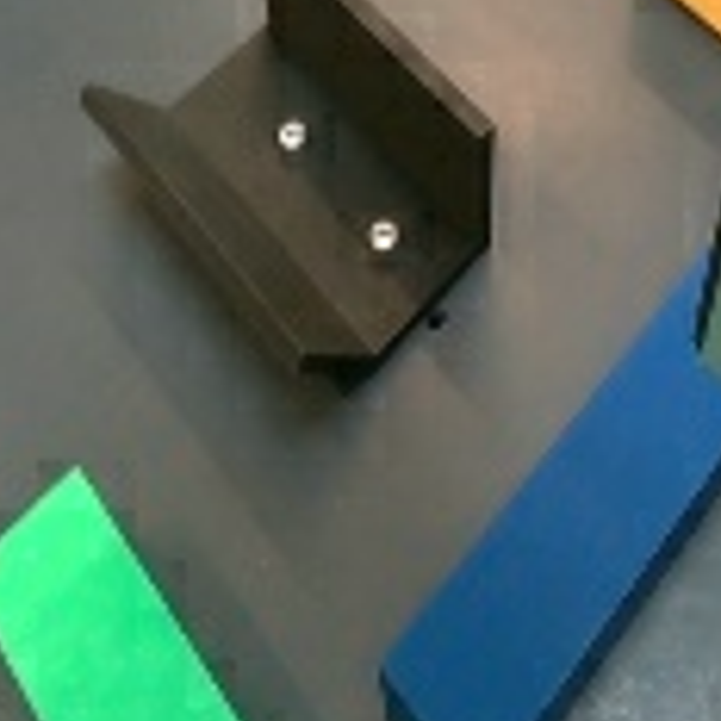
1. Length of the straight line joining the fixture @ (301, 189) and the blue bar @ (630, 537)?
16.1 centimetres
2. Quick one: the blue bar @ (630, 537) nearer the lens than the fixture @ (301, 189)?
Yes
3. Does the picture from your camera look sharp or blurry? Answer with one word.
Blurry
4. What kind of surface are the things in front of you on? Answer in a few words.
A flat, dull grey surface
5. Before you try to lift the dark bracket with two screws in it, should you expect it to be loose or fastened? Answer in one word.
Fastened
